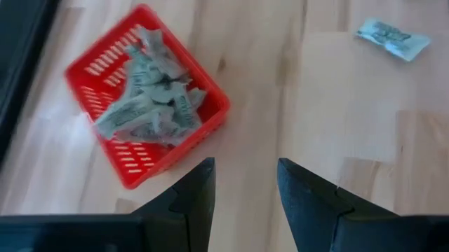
Gust hitting the red basket at (95, 74) on its outward-facing side: would it move left or right in the photo? Right
Does a leftward nudge carry the red basket at (95, 74) away from the centre or toward the centre of the image? Away from the centre
